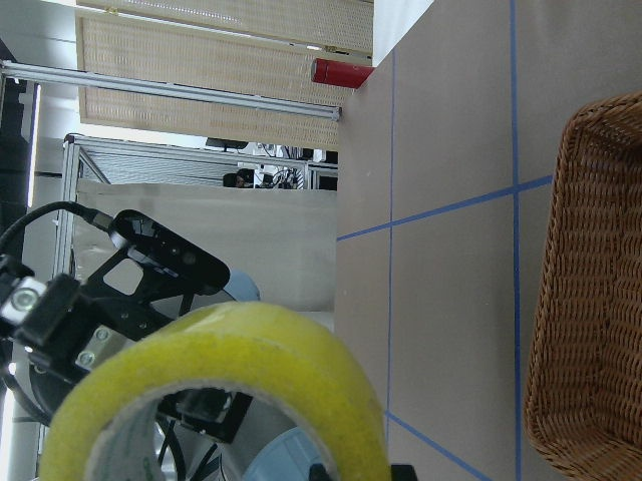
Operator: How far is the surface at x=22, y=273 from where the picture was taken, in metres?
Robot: Somewhere near 0.262 m.
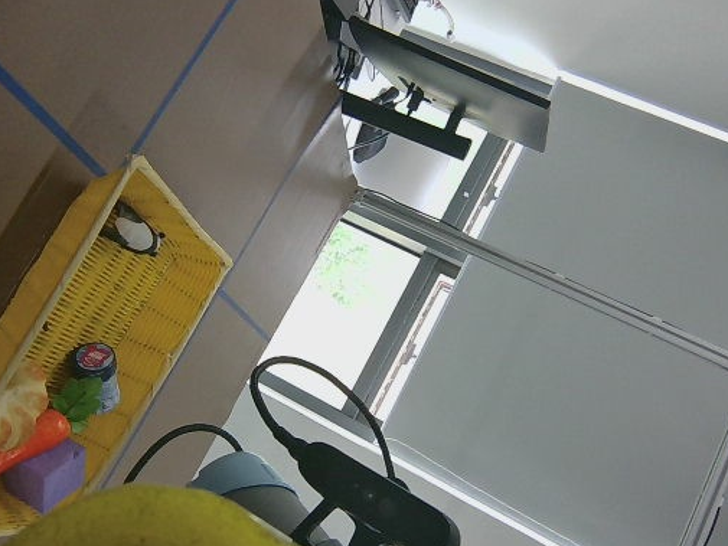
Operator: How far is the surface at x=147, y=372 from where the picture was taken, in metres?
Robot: Somewhere near 0.834 m.
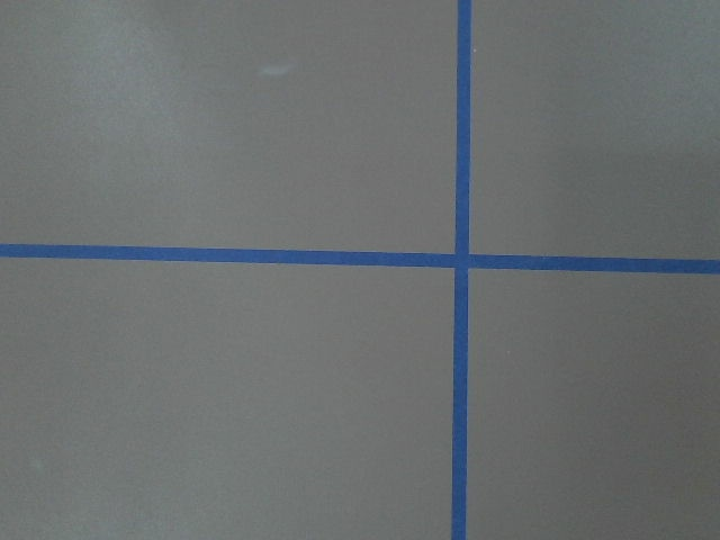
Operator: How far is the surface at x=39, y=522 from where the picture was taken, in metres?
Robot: Somewhere near 0.388 m.
